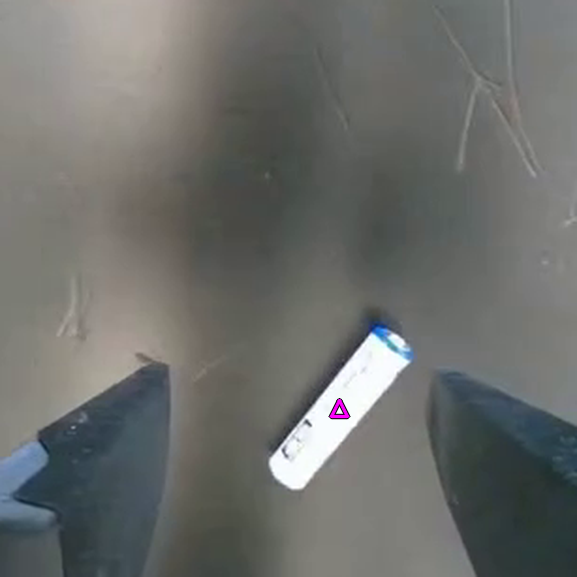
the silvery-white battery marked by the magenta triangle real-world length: 4.7 centimeters
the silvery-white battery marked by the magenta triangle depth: 14.4 centimeters
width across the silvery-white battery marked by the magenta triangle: 1.1 centimeters
